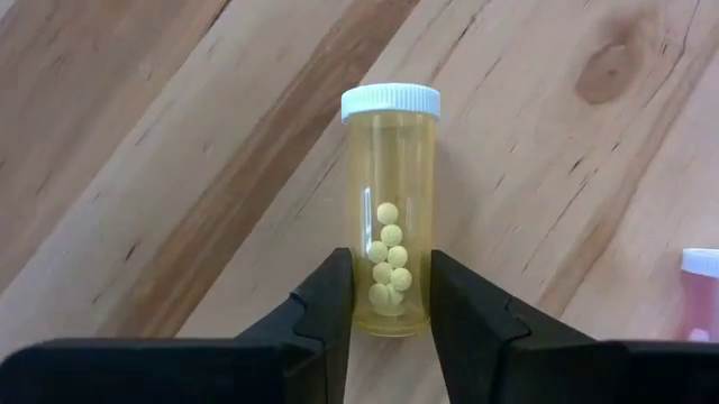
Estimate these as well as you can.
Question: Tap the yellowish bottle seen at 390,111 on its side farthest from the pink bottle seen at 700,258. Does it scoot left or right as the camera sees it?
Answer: right

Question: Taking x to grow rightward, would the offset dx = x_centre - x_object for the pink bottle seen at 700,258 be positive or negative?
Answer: negative

